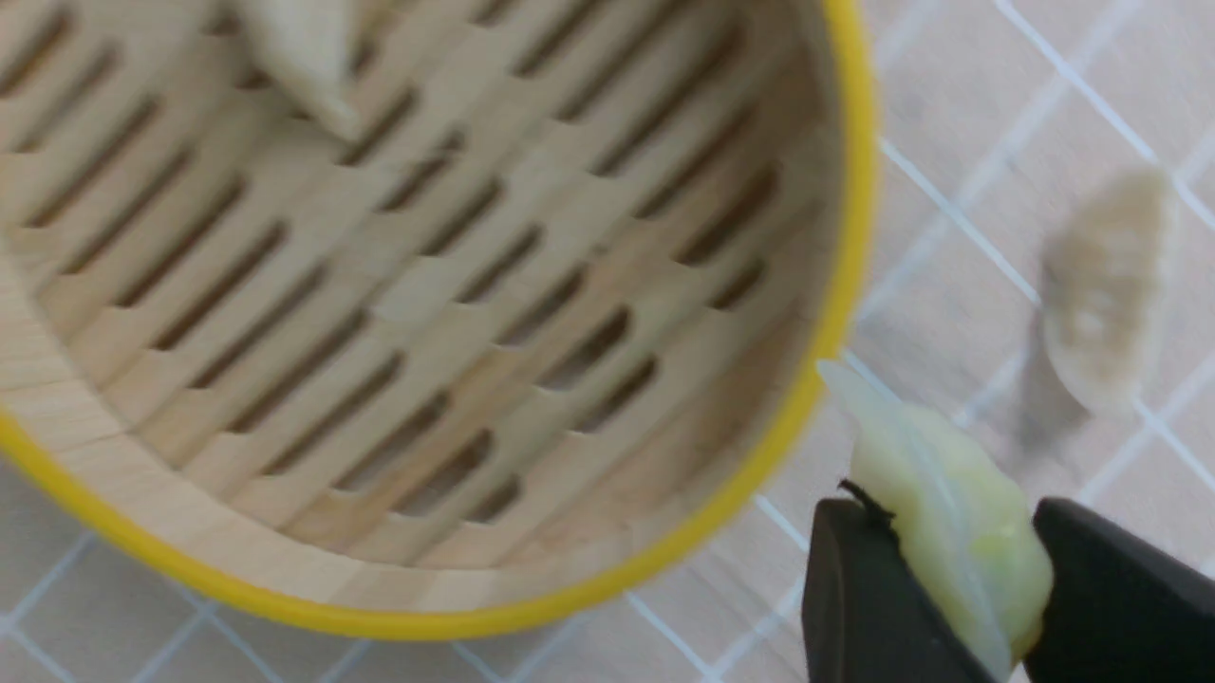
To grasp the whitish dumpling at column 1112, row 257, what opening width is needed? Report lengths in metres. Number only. 0.033
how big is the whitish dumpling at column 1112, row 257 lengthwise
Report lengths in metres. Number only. 0.065
